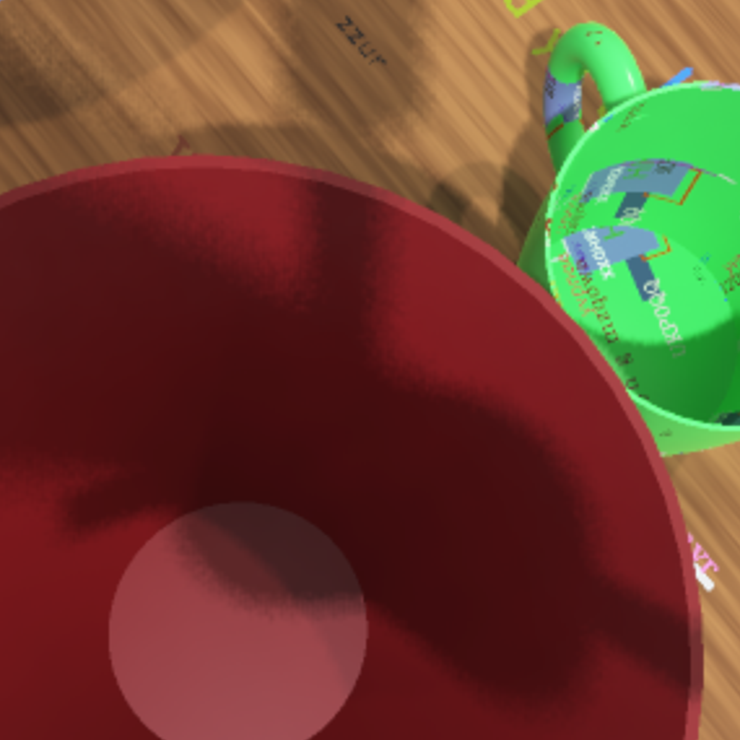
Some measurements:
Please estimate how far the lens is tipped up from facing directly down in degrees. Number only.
15
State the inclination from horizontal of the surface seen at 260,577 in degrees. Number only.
0
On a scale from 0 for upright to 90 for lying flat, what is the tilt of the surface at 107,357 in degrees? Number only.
29
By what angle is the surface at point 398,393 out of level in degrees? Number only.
61
